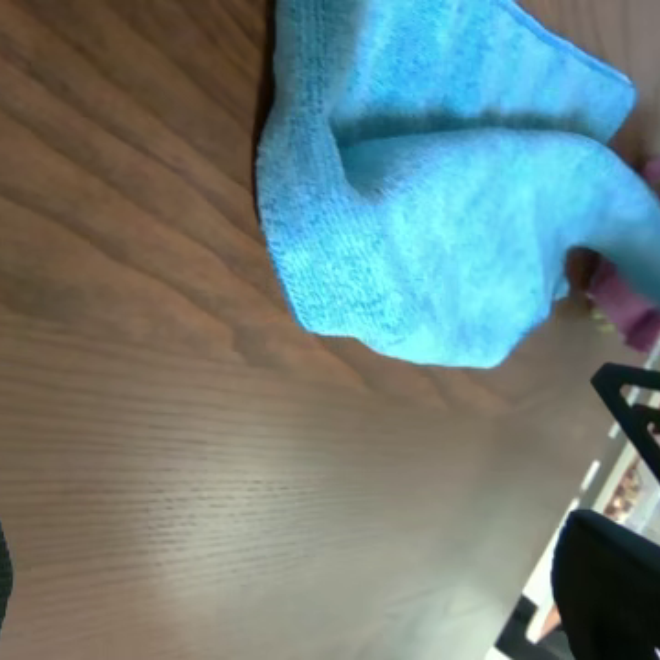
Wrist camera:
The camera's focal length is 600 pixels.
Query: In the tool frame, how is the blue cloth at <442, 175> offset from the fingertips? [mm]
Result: right: 64 millimeters / up: 27 millimeters / forward: 152 millimeters
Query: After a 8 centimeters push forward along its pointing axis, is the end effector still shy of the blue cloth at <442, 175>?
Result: yes
